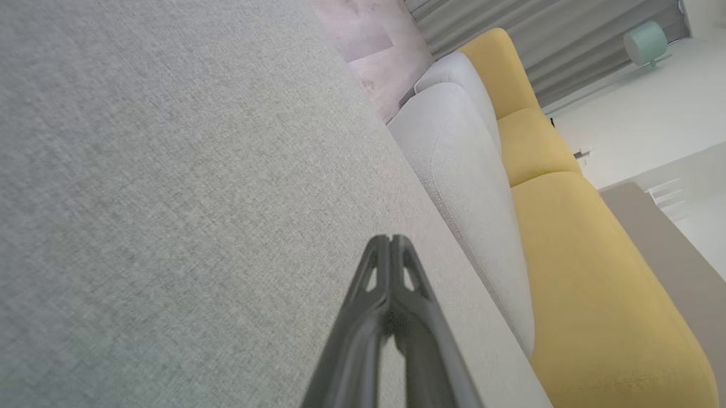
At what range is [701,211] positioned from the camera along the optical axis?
154.1 cm

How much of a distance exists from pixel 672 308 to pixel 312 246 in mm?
997

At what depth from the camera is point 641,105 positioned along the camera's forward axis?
2.218 metres

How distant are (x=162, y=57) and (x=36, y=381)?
0.141m

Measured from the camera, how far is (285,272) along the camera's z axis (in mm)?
178

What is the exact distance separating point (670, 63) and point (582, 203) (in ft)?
7.568

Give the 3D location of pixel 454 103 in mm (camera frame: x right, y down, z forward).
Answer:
(303, -331, 1145)

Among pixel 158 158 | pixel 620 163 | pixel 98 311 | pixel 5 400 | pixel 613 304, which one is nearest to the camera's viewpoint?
pixel 5 400

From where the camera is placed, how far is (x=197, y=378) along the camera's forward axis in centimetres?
12.8

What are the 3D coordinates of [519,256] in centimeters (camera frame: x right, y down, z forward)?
(42.5, 14.2, 91.3)

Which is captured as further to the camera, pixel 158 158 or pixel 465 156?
pixel 465 156

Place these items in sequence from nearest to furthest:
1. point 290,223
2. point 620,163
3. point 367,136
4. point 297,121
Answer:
point 290,223 → point 297,121 → point 367,136 → point 620,163

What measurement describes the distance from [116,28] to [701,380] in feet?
3.379

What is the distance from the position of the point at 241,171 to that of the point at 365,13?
2.067 m

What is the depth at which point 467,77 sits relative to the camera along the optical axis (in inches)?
72.71

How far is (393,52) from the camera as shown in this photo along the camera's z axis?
211.9 cm

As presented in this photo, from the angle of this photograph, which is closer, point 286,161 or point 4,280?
point 4,280

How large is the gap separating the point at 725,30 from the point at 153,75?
3.950 meters

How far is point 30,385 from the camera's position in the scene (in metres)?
0.096

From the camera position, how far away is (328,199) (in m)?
0.231

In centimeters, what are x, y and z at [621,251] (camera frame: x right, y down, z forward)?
(76.3, 14.0, 95.8)

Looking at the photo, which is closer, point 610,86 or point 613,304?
point 613,304

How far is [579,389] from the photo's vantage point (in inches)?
27.90
